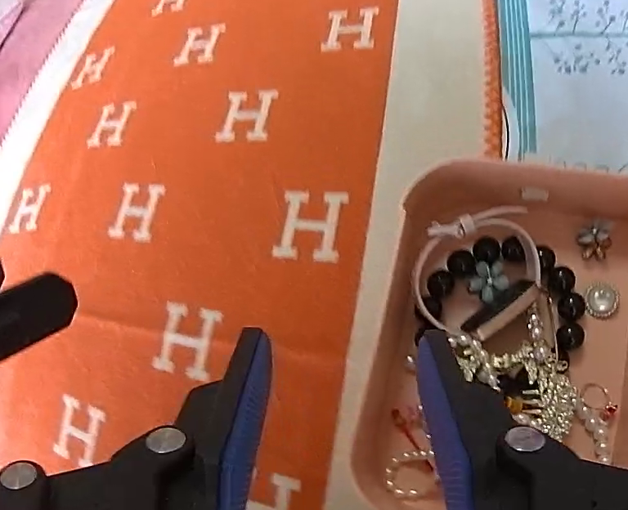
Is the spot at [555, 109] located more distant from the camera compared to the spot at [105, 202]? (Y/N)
N

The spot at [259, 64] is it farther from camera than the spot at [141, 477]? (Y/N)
Y

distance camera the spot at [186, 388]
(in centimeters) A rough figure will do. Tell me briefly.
Its depth is about 31 cm.

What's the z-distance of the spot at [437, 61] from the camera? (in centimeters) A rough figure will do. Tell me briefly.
34 cm, roughly.

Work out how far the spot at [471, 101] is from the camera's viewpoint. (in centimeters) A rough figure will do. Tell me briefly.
Maybe 31 cm.

